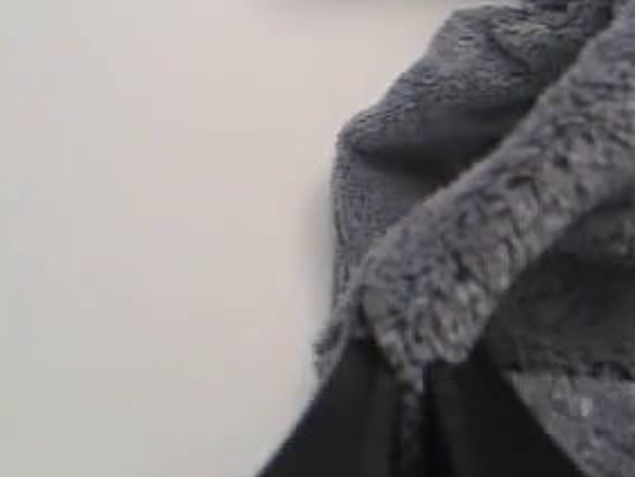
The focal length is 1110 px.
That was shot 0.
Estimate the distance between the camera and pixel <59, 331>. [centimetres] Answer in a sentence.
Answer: Its depth is about 44 centimeters.
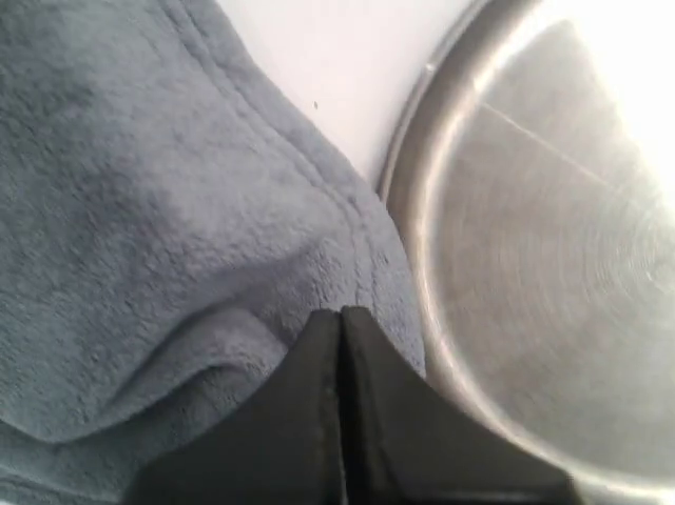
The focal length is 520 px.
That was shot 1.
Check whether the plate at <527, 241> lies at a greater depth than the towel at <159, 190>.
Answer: Yep
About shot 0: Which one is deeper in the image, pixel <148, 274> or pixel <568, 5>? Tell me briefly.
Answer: Pixel <148, 274>.
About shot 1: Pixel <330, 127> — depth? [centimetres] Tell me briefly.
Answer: Roughly 21 centimeters from the viewpoint.
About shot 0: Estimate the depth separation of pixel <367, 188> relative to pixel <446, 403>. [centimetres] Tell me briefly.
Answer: Looks like 26 centimeters.
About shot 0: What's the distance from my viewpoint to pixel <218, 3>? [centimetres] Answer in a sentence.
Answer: The camera is 45 centimeters from pixel <218, 3>.
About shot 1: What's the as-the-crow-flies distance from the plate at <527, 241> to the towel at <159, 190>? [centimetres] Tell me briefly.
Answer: Around 15 centimeters, point to point.
